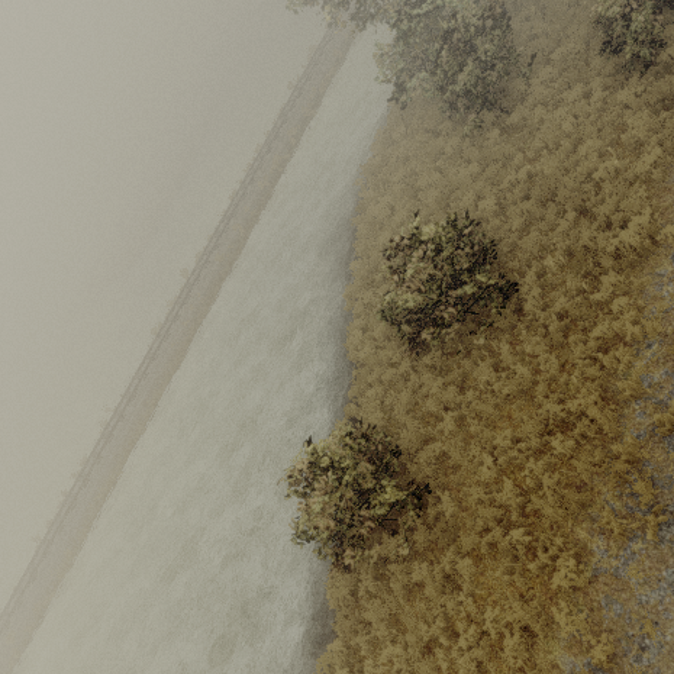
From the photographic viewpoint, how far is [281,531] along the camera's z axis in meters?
13.9

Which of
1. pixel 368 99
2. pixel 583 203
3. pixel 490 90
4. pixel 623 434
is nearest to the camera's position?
pixel 623 434

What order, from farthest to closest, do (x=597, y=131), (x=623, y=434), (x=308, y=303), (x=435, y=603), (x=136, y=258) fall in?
(x=136, y=258), (x=308, y=303), (x=597, y=131), (x=435, y=603), (x=623, y=434)

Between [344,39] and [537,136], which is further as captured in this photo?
[344,39]

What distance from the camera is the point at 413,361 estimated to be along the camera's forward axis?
43.2ft

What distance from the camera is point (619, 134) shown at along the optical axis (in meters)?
12.2

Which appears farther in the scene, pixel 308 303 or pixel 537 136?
pixel 308 303

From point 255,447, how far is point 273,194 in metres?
19.7

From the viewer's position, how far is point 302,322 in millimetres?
19636

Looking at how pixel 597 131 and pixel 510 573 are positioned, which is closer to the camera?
pixel 510 573

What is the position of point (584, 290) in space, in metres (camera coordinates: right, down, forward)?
(5.53, -1.01, 10.54)

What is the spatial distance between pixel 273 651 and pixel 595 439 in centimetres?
961

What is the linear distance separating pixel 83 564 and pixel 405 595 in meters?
21.8

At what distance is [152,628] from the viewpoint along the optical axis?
16298 millimetres

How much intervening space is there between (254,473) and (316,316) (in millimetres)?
6609

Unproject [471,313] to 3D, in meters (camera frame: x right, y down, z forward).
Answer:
(3.28, -0.53, 11.45)

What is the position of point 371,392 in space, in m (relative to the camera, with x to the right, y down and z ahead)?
(0.98, 1.63, 13.40)

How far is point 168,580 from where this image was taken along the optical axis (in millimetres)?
17170

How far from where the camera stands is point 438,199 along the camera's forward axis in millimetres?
15713

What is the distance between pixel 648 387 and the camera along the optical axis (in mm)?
8373

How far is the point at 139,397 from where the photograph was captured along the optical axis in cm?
2818
